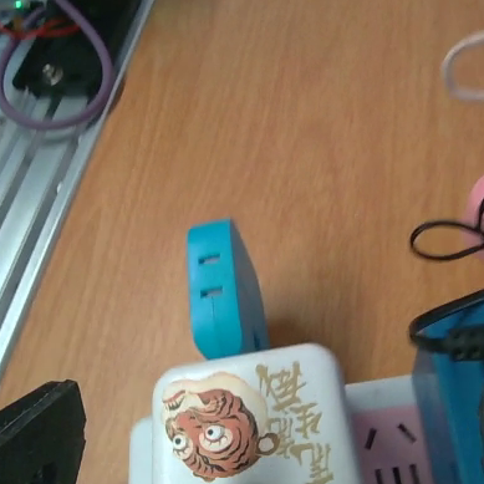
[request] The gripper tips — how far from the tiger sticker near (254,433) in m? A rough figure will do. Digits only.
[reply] 0.04
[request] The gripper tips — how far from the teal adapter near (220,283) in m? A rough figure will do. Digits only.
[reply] 0.07
